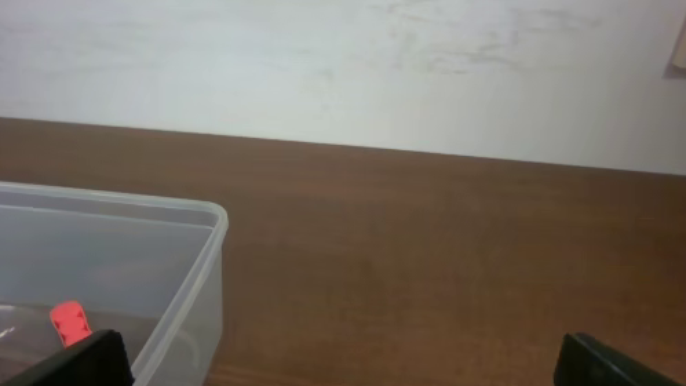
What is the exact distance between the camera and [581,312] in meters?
0.362

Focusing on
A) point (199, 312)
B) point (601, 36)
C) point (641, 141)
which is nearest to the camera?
point (199, 312)

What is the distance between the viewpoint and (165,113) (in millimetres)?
641

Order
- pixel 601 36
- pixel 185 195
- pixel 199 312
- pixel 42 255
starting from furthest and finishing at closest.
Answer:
pixel 601 36 > pixel 185 195 > pixel 42 255 > pixel 199 312

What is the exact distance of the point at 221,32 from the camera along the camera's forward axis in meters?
0.577

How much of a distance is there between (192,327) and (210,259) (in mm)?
35

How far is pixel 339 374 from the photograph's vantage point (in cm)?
29.7

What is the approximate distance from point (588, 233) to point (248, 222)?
0.349 meters

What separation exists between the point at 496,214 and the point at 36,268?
16.69 inches

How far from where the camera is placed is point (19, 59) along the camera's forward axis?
0.623m

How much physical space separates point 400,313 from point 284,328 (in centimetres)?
9.0

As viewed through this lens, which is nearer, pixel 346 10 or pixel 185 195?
pixel 185 195

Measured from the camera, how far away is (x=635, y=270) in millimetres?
413

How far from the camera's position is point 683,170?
59.8 centimetres

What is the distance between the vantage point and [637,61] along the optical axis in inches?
21.17

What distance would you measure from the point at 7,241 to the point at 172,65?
0.363m

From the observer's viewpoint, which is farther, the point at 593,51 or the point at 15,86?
the point at 15,86

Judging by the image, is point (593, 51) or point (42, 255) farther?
point (593, 51)

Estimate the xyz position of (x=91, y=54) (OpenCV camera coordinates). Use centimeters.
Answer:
(-34.8, -19.2, 60.8)

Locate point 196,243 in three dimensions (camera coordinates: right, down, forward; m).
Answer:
(-0.096, 0.033, 0.290)

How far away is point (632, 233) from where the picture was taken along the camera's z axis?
0.467 m

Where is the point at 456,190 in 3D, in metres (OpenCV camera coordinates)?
(0.134, -0.003, 0.530)

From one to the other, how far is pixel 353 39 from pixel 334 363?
0.405 m
